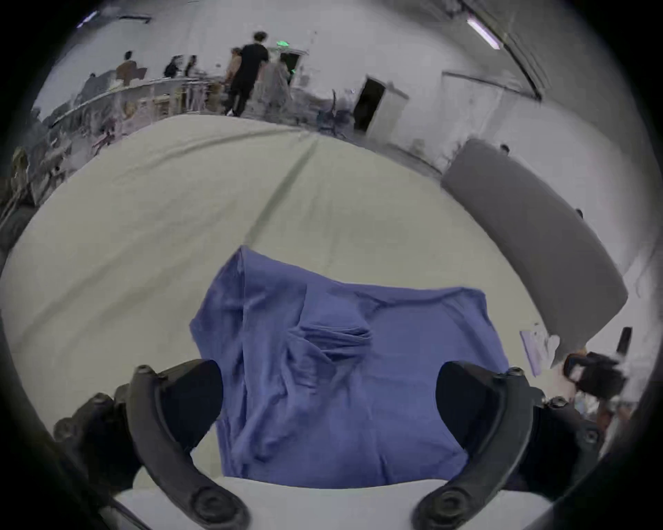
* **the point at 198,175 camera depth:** 0.348 meters
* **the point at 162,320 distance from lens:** 0.159 meters
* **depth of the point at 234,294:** 0.214 meters
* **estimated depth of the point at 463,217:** 0.921 meters
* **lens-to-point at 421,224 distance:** 0.555 meters
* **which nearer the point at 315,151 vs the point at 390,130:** the point at 315,151
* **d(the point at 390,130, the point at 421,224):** 7.140 meters
